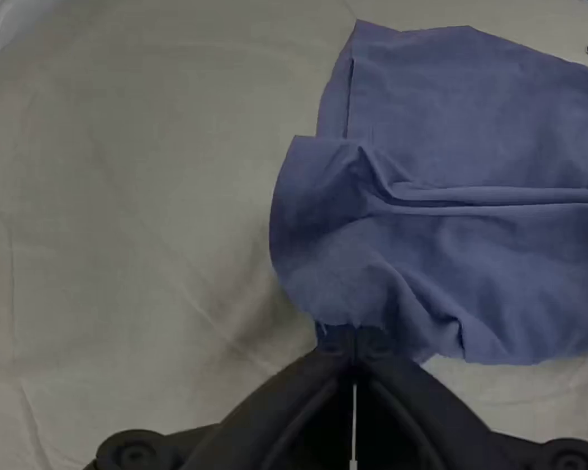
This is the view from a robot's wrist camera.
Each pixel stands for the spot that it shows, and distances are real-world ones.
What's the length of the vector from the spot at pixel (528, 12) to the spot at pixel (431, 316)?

~60.6 cm

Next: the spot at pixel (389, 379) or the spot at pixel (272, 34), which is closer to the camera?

the spot at pixel (389, 379)

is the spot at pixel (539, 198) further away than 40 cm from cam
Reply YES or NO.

NO

